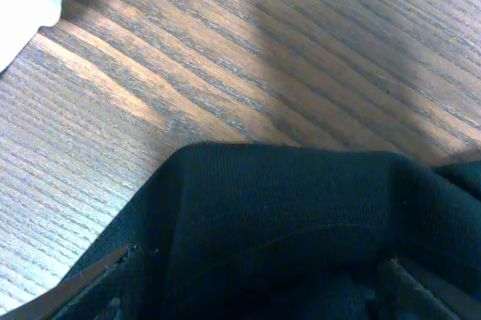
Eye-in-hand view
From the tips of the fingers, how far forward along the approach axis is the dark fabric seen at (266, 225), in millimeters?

21 mm.

